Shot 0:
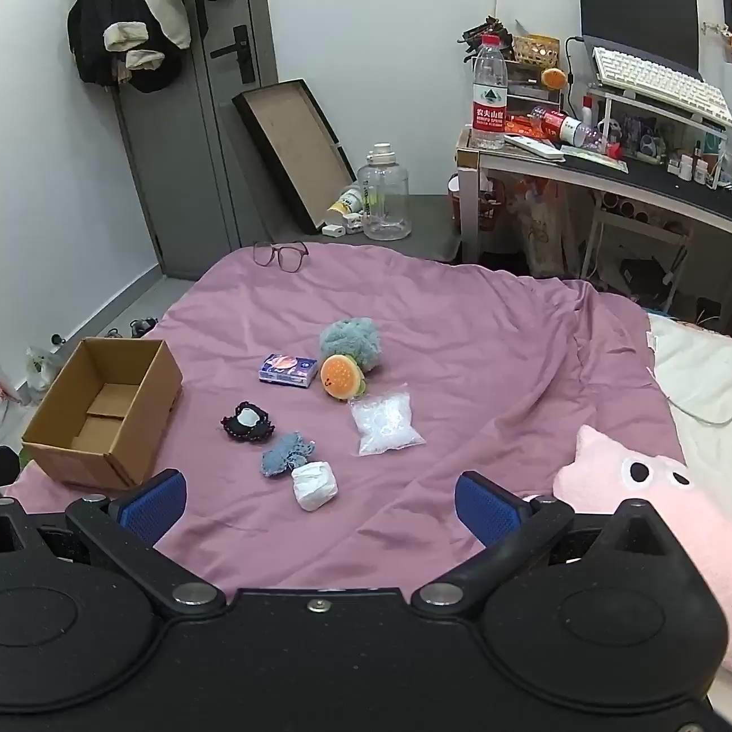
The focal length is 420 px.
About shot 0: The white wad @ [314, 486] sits forty-two centimetres from the camera.
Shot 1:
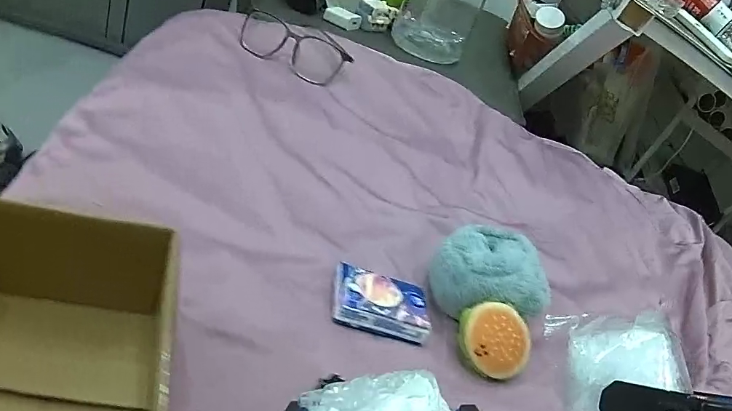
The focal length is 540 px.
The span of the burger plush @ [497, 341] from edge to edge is six centimetres.
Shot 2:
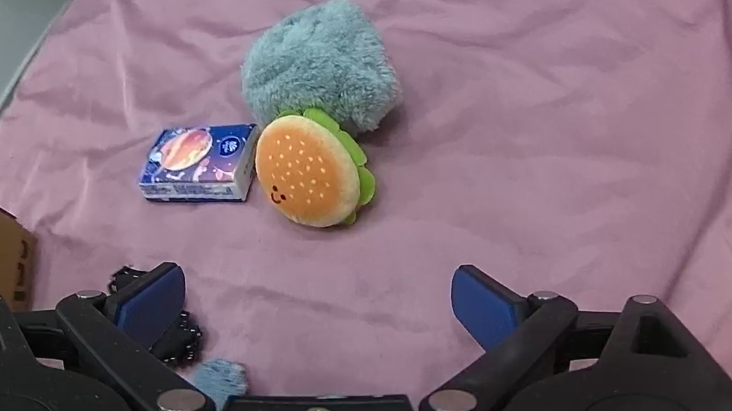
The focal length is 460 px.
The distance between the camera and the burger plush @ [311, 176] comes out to twenty-two centimetres.
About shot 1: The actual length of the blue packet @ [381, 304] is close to seven centimetres.
